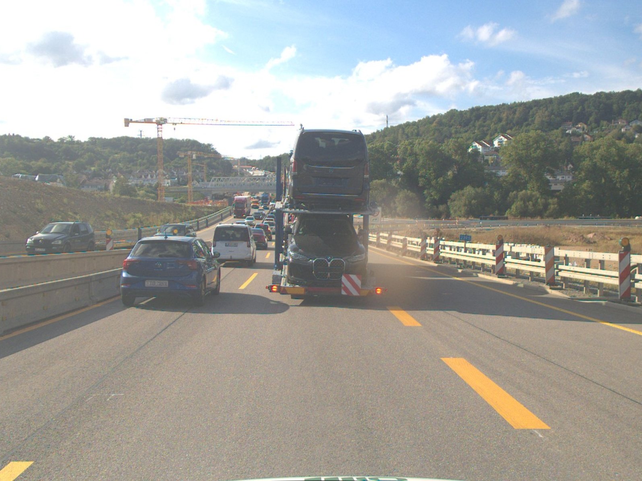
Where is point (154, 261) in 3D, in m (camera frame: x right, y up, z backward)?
(-3.33, -0.41, -12.96)

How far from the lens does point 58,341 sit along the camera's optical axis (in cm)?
921

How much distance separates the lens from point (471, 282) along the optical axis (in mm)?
21414

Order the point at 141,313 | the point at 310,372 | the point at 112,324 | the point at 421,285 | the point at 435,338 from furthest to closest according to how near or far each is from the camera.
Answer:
1. the point at 421,285
2. the point at 141,313
3. the point at 112,324
4. the point at 435,338
5. the point at 310,372

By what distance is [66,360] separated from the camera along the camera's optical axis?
786 cm

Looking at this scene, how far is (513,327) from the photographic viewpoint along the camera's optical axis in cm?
1123

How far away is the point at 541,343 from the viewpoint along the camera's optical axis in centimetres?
949

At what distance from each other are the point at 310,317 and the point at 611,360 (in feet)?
18.0

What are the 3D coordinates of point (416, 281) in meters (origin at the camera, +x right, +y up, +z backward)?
(3.16, -1.30, -21.47)

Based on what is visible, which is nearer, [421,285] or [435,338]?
[435,338]

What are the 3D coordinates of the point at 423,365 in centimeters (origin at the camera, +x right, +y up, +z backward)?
(122, -142, -773)

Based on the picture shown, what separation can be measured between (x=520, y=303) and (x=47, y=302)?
10.3 metres

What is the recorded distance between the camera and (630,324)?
38.8 ft

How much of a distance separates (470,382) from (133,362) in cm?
397

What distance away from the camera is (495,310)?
1364cm

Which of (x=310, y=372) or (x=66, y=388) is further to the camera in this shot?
(x=310, y=372)

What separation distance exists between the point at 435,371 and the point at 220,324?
15.9ft

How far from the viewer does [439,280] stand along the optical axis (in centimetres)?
2233

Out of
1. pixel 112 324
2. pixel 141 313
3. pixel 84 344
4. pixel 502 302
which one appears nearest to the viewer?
pixel 84 344

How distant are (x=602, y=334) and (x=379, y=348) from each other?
4130 millimetres

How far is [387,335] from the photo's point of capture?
1023cm

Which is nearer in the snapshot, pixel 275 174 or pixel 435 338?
pixel 435 338

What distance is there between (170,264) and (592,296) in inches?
438
